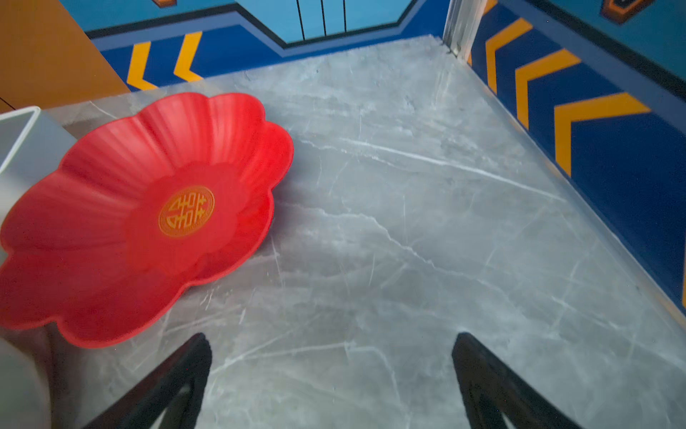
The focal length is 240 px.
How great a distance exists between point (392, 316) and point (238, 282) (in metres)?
0.134

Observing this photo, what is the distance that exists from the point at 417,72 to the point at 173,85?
395mm

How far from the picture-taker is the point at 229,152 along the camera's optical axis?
0.945ft

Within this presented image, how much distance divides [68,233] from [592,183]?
0.531 meters

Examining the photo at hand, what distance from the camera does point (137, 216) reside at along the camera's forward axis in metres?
0.258

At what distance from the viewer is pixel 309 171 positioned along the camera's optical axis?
27.2 centimetres

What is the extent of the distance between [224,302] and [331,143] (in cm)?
19.5

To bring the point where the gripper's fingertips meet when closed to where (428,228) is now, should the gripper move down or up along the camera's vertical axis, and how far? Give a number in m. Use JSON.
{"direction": "up", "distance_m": 0.033}

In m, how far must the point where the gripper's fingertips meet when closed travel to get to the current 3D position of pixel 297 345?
0.104

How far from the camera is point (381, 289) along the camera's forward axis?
0.198m

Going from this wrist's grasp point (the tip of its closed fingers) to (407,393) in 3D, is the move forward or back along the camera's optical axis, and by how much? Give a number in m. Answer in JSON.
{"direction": "forward", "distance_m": 0.067}

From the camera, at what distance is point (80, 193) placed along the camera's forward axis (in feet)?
0.799

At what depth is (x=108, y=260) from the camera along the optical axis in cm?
22.3

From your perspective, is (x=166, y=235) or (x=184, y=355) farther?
(x=166, y=235)

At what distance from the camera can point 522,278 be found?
0.192m

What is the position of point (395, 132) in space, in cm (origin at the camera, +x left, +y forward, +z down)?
(-7.3, 29.3, -8.6)

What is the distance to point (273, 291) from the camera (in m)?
0.206

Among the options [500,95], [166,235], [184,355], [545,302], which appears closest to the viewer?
[184,355]

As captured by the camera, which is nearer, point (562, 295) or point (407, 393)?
point (407, 393)

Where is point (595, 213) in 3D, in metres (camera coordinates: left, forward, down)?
(-0.262, 0.241, 0.006)

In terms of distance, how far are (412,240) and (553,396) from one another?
0.128 metres

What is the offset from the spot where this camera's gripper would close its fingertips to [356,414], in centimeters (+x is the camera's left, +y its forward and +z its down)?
(-1.5, 6.4, 7.7)

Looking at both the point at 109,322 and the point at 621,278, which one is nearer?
the point at 109,322

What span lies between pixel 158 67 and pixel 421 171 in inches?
18.16

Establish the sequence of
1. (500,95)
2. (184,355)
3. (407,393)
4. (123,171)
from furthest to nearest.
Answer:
1. (500,95)
2. (123,171)
3. (407,393)
4. (184,355)

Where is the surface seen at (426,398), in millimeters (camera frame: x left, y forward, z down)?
(-60, 160, 118)

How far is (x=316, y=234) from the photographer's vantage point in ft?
0.754
